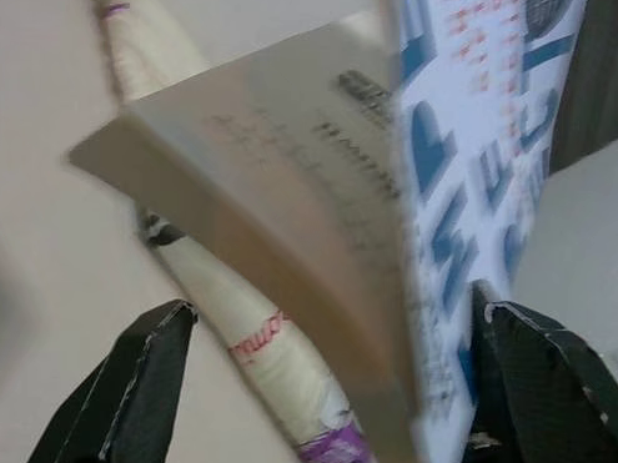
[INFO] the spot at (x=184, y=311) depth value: 11 cm
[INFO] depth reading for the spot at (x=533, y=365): 9 cm
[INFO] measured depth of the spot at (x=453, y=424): 13 cm
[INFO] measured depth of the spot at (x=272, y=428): 73 cm
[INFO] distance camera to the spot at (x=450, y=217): 13 cm
